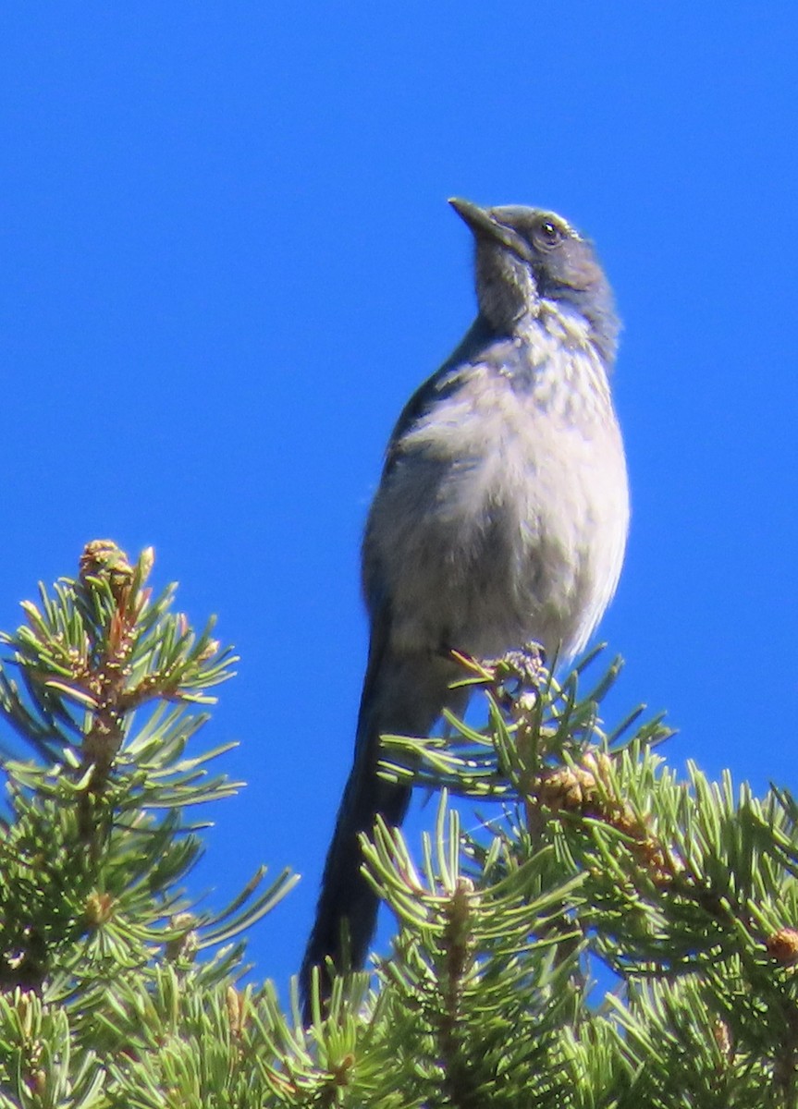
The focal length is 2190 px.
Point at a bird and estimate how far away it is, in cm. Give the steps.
Pixel: (483, 525)
Endpoints: (311, 1013), (577, 237)
Apparent span = √((577 - 311)² + (1013 - 237)²) = 820 px
Physical span ≈ 24.0 cm
Depth = focal length · physical span / apparent span = 2190 · 24.0 / 820 = 64.1 cm
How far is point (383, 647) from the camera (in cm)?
65.4
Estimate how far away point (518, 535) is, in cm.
61.8
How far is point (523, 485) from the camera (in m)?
0.618
